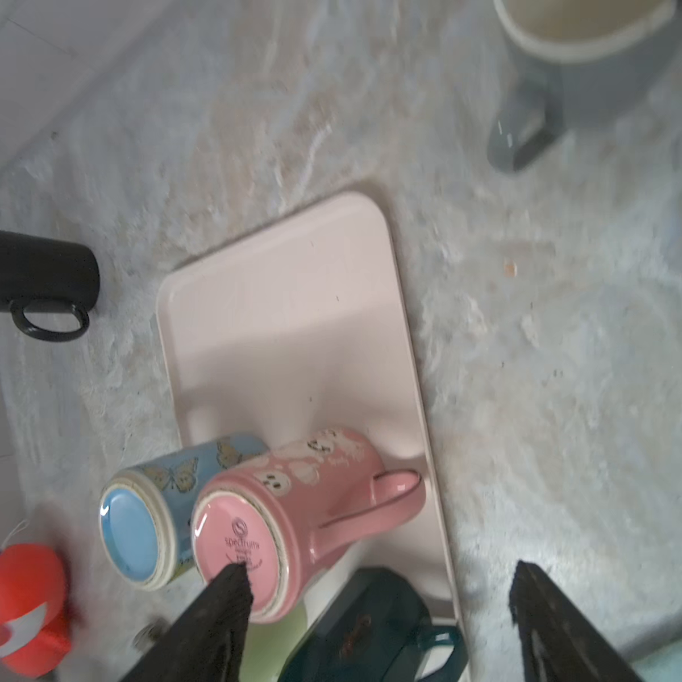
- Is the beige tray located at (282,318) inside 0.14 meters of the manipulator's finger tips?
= no
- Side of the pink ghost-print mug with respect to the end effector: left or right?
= left
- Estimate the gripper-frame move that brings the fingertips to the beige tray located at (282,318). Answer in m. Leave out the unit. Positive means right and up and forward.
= [-0.082, -0.029, 0.261]
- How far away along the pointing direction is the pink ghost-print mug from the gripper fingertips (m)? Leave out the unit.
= 0.095
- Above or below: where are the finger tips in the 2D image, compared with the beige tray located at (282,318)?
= below
